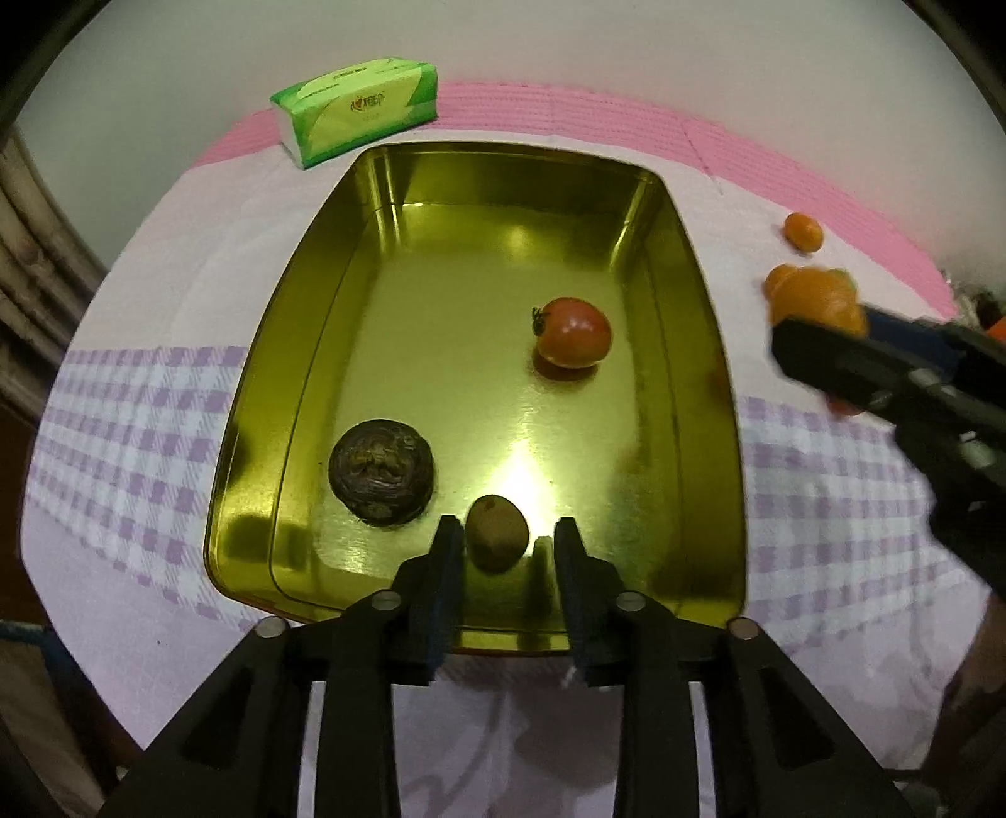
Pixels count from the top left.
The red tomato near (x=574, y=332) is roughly 3.3 cm across.
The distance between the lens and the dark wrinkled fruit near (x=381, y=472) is 12.8 cm.
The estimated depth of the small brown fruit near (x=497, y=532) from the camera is 12.4 cm.
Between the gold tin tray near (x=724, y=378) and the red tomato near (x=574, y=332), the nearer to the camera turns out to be the gold tin tray.
